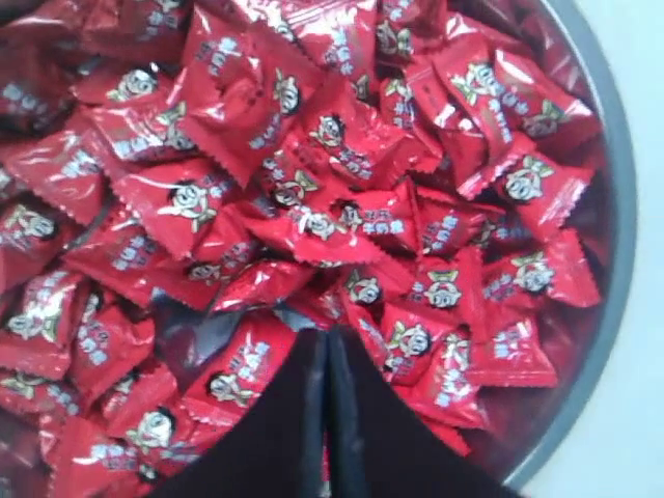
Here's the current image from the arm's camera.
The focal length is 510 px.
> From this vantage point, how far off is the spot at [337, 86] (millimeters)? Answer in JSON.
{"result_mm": 171}
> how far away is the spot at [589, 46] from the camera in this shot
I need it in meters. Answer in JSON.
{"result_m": 0.158}
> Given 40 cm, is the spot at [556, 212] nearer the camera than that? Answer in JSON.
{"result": true}
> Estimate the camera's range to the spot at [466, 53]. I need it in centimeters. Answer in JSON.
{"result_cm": 16.5}
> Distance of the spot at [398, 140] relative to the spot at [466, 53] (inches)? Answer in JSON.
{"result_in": 1.4}
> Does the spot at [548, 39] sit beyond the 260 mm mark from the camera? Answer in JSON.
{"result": false}
